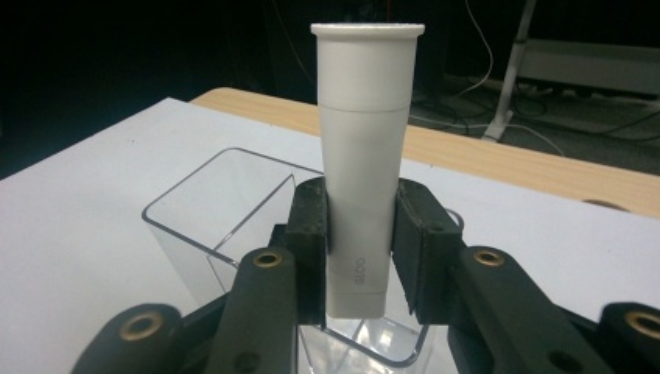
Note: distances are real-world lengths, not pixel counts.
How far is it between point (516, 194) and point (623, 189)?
0.375 ft

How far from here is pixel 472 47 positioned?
163.3 cm

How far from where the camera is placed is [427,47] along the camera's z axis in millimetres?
1418

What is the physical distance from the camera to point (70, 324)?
0.22 meters

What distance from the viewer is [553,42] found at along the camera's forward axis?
48.64 inches

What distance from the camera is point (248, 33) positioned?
4.145ft

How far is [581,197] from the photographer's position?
1.000ft

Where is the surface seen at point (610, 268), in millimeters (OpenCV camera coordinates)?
(186, 55, 222)

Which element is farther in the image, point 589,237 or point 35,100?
point 35,100

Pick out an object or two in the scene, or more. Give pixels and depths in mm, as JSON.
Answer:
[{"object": "upright white plastic tube", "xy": [363, 156], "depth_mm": 74}]

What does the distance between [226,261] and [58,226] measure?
0.27 m

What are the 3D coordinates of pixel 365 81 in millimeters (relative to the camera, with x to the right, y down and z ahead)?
(7, -20, 66)

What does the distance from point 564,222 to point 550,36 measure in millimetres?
1559

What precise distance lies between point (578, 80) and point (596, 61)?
0.265 feet

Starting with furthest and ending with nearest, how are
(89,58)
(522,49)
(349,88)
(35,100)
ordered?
(522,49)
(89,58)
(35,100)
(349,88)

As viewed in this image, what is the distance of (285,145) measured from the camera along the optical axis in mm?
376

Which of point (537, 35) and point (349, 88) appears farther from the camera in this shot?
point (537, 35)

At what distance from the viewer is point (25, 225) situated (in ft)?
1.00
